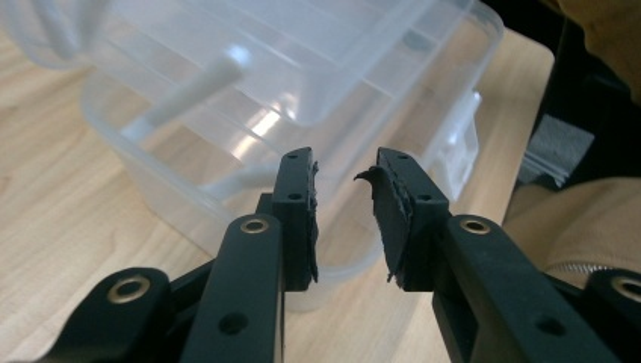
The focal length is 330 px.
[INFO] straight-line distance point column 414, row 174 to the box located at column 188, row 152: 9.6 inches
[INFO] nearer to lens (point column 174, row 244 / the box located at column 188, row 152): point column 174, row 244
[INFO] distance from camera to point column 111, row 185: 10.3 inches
[INFO] point column 111, row 185 to point column 611, row 85 straight line: 23.0 inches
[INFO] point column 392, row 144 camera range: 13.3 inches
[INFO] farther from lens, point column 174, row 269 or point column 463, row 269: point column 174, row 269
